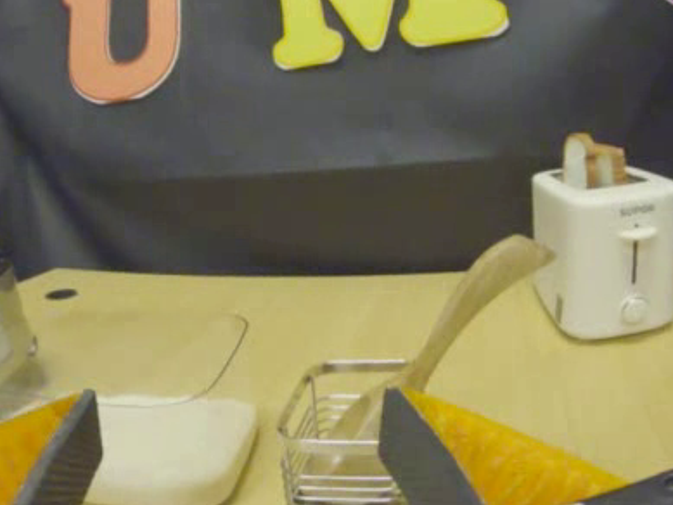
Find the depth of pixel (x=113, y=38).
Answer: about 94.9 cm
Does pixel (x=168, y=270) sit beyond the 50 cm mark from the camera? (Y/N)
Answer: Y
What's the distance between pixel (x=576, y=481) and pixel (x=21, y=218)?
Answer: about 130.0 cm
I need to know: is pixel (x=172, y=293) nearer the camera than pixel (x=576, y=481) is? (Y/N)
Answer: N
How much distance lies between pixel (x=142, y=161) and pixel (x=168, y=270), point to point?
Answer: about 23.2 cm
Give the depth of pixel (x=395, y=253) relative to the camera.
Answer: about 83.8 cm
Where along the depth axis is pixel (x=142, y=161), counting from the camera?
Answer: about 95.6 cm
What depth would a depth sensor at the camera report for pixel (x=21, y=218)?
Answer: about 114.9 cm
